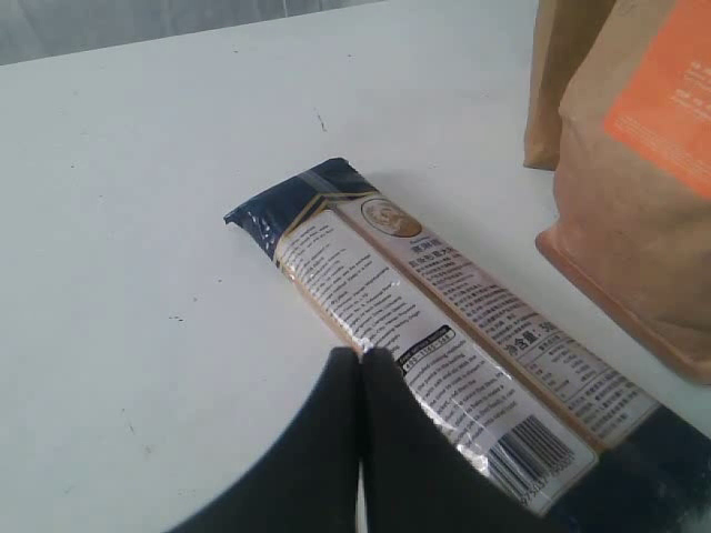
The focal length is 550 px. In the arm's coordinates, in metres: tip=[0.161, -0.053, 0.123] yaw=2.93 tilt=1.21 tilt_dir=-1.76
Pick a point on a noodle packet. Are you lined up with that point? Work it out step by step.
Noodle packet: pixel (444, 321)
Where the gripper would land, going straight down: below the picture
Offset right in the picture ≈ 0.038 m
Offset up in the picture ≈ 0.108 m
Picture right, in the arm's axes = (cos(yaw), sin(yaw)) = (cos(2.93), sin(2.93)) = (-0.978, 0.210)
Picture up, in the arm's axes = (-sin(yaw), cos(yaw)) = (-0.210, -0.978)
Move = offset right * picture right + offset up * picture up = 0.038 * (-0.978, 0.210) + 0.108 * (-0.210, -0.978) = (-0.060, -0.098) m
Target = tip + move = (0.161, -0.053) + (-0.060, -0.098) = (0.101, -0.151) m
Distance to move = sqrt((-0.060)^2 + (-0.098)^2) = 0.115 m
Lined up (within 0.02 m)? 0.115 >= 0.02, so no
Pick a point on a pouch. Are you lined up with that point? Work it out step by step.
Pouch: pixel (643, 200)
Where the gripper would land, going straight down: below the picture
Offset right in the picture ≈ 0.126 m
Offset up in the picture ≈ 0.130 m
Picture right, in the arm's axes = (cos(yaw), sin(yaw)) = (cos(2.93), sin(2.93)) = (-0.978, 0.210)
Picture up, in the arm's axes = (-sin(yaw), cos(yaw)) = (-0.210, -0.978)
Move = offset right * picture right + offset up * picture up = 0.126 * (-0.978, 0.210) + 0.130 * (-0.210, -0.978) = (-0.151, -0.101) m
Target = tip + move = (0.161, -0.053) + (-0.151, -0.101) = (0.010, -0.154) m
Distance to move = sqrt((-0.151)^2 + (-0.101)^2) = 0.182 m
Lined up (within 0.02 m)? 0.182 >= 0.02, so no
